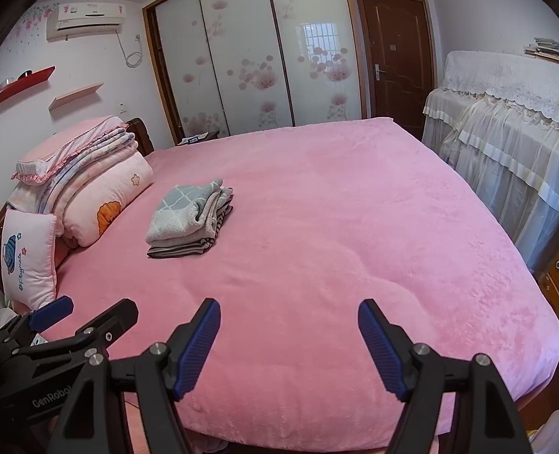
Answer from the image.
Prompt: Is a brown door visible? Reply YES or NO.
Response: YES

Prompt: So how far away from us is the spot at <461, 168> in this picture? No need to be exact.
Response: Approximately 113 centimetres

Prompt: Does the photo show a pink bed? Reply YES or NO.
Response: YES

